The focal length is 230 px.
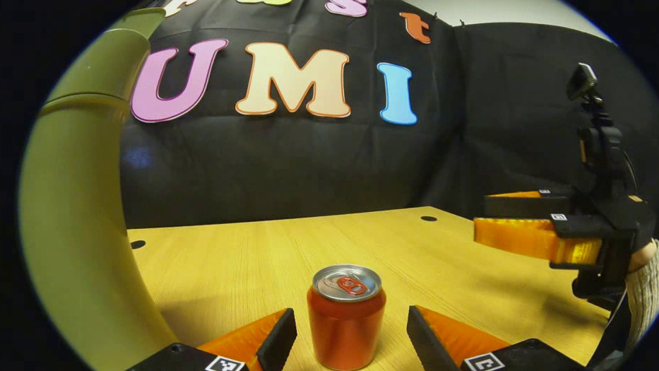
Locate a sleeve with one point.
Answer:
(640, 293)

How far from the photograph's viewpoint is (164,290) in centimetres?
23.7

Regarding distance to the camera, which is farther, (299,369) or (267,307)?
(267,307)

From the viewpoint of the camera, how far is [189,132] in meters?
0.513

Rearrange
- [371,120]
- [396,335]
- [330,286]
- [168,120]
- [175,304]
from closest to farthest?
1. [330,286]
2. [396,335]
3. [175,304]
4. [168,120]
5. [371,120]

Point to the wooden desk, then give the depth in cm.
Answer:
(232, 272), 32.0 cm

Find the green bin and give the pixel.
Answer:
(76, 237)

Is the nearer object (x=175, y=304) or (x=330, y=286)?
(x=330, y=286)

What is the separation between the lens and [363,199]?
0.742m

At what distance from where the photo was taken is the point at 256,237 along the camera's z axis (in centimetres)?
49.6

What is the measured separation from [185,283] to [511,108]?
42.61 inches

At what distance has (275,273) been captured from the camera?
1.074 feet

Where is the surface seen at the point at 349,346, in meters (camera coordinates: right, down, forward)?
(0.011, 0.127, 0.120)

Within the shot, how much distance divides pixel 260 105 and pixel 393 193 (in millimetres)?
545

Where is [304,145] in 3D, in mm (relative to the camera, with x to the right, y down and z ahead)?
(-72, -130, 640)

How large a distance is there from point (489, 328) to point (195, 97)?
788mm

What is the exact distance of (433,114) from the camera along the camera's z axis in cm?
79.5

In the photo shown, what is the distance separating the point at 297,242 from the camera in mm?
467

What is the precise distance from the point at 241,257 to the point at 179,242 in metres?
0.194

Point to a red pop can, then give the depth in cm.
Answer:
(346,318), 11.5 cm

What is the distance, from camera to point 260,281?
298 millimetres
